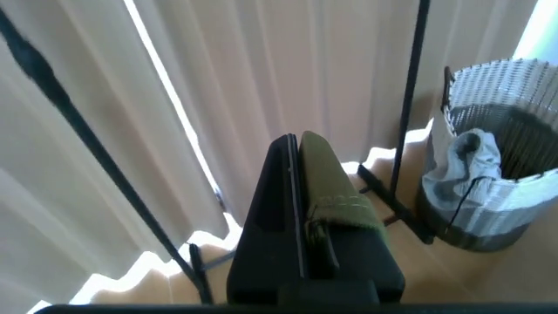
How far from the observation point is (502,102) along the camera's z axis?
0.92 metres

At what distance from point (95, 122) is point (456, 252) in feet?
3.61

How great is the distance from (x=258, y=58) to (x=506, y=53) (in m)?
1.10

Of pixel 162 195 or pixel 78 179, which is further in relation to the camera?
pixel 162 195

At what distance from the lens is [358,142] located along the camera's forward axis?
111.4 cm

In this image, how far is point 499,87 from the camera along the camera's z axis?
35.47 inches

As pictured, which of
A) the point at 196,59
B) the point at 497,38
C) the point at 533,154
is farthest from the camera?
the point at 497,38

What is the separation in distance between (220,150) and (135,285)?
0.63 m

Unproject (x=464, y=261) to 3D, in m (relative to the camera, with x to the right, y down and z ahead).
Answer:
(0.591, 0.322, 0.882)

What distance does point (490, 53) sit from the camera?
3.701 feet

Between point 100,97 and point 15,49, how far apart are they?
289 mm

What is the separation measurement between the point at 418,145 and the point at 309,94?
0.67m

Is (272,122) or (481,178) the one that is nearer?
(481,178)

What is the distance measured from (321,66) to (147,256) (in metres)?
0.91

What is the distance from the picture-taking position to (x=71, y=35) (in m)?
0.57

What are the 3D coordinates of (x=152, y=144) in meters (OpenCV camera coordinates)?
(-0.342, -0.039, 0.788)

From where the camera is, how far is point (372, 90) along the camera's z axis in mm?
967

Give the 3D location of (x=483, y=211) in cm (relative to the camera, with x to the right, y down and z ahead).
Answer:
(49.0, 12.5, 66.4)

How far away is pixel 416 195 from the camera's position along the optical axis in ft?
3.47

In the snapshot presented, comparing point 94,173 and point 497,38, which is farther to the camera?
point 497,38

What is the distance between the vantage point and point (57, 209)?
0.76 m

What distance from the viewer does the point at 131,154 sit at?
775 mm

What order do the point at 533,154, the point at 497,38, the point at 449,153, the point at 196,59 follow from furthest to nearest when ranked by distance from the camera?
the point at 497,38
the point at 533,154
the point at 196,59
the point at 449,153
